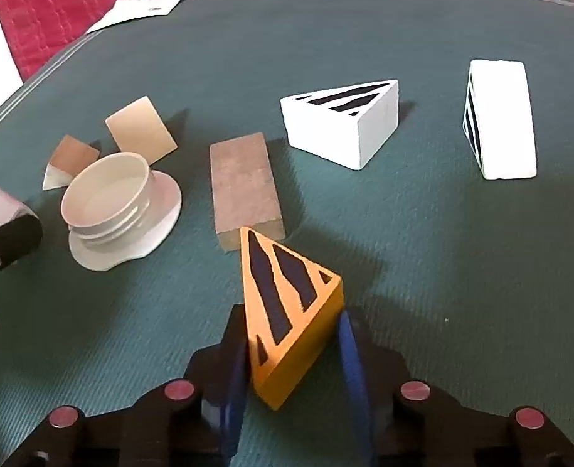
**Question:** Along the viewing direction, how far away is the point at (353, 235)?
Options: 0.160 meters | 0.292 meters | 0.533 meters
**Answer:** 0.160 meters

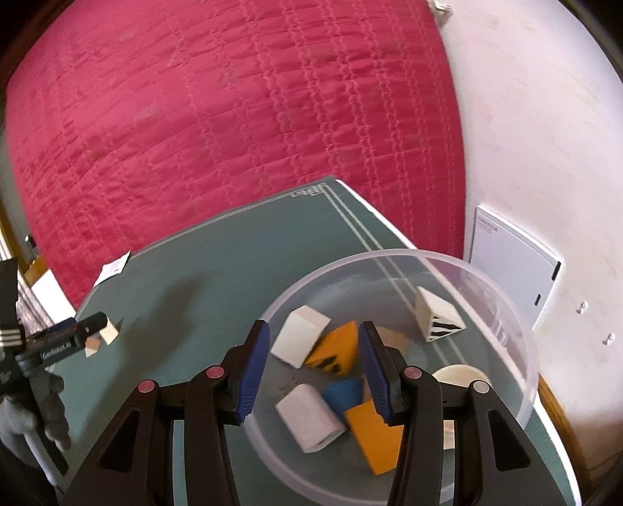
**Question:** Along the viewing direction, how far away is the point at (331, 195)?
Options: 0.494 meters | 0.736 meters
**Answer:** 0.494 meters

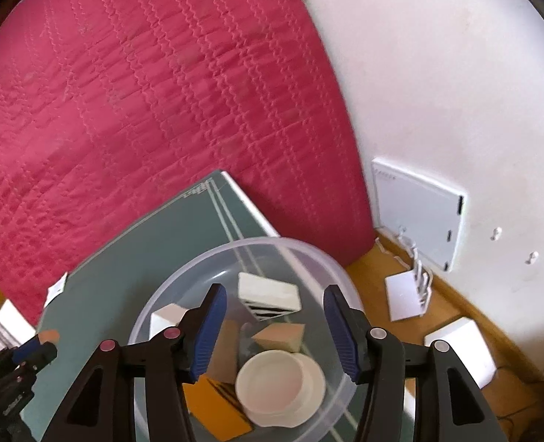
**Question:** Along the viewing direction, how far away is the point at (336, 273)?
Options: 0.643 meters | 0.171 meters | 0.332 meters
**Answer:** 0.171 meters

